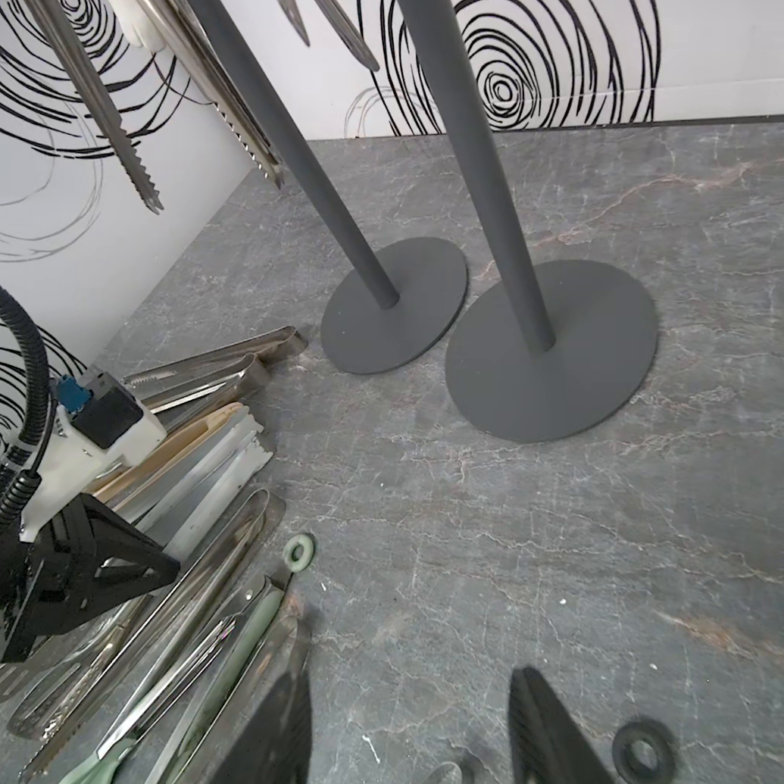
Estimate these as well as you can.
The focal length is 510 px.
In the gripper's camera frame, the direction toward the dark pole at (419, 10) is up.
Relative to the jaws, the side-to-side position of the dark pole at (419, 10) is 0.1 inches right.
